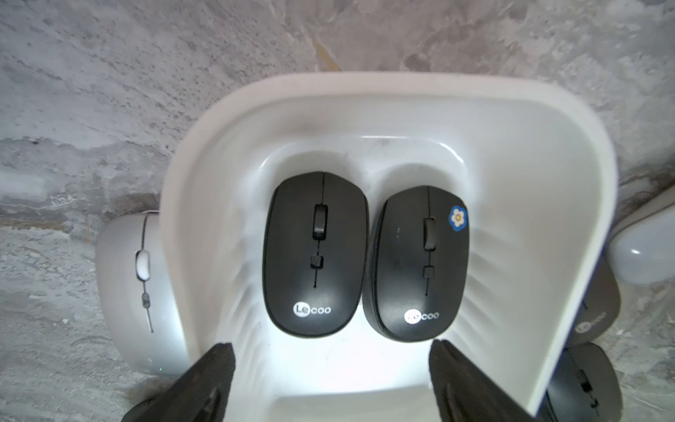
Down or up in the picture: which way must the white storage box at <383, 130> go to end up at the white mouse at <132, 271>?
Down

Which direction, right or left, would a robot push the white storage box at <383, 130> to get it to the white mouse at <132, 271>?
Left

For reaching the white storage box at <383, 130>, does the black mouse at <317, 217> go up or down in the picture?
Up

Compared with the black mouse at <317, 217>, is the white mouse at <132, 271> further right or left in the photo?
Left

